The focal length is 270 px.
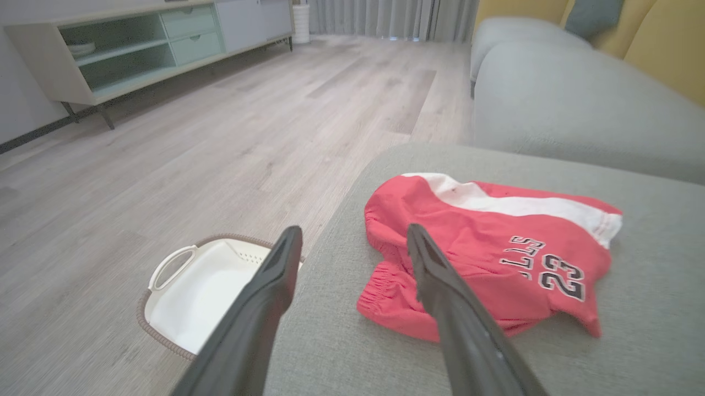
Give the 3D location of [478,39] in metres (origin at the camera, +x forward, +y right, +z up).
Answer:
(1.778, 0.848, 1.151)

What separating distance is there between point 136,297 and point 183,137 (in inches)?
35.69

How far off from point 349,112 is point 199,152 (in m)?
0.79

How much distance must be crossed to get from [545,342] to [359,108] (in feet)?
4.96

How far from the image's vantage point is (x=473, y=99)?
164.7 centimetres

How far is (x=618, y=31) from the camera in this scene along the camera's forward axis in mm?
1209

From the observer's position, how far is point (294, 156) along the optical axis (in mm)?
1141

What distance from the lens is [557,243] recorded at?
0.23 m

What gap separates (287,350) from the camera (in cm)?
22.8

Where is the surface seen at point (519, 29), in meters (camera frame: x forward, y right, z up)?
(1.543, 0.982, 1.073)

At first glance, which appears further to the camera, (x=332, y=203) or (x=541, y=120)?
(x=332, y=203)

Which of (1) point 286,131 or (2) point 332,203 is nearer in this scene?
(2) point 332,203

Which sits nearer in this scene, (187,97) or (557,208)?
(557,208)

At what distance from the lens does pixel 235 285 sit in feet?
1.93

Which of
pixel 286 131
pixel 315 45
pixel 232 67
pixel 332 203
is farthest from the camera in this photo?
pixel 315 45

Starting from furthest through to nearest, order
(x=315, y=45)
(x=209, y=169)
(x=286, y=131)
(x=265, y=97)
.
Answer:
(x=315, y=45), (x=265, y=97), (x=286, y=131), (x=209, y=169)

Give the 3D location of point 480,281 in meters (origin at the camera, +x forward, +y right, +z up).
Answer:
(0.191, 0.091, -0.051)

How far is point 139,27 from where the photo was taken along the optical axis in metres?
1.47

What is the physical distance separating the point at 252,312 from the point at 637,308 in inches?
12.22

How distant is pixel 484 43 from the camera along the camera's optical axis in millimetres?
1569

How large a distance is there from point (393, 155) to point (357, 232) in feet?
0.65

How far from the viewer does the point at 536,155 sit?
558 millimetres

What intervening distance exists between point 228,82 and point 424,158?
80.14 inches
